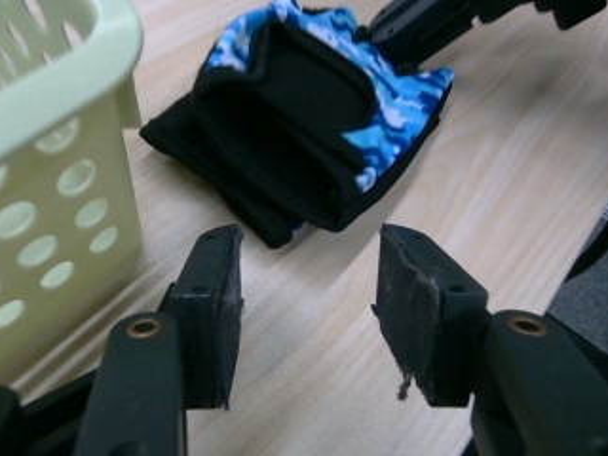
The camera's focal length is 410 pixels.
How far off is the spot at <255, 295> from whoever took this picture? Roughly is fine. Roughly 14cm.
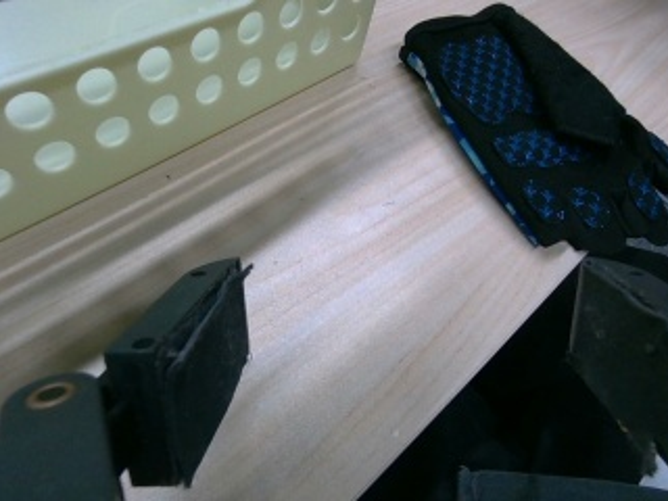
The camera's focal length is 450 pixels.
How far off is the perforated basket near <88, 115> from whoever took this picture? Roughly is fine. Roughly 12cm.
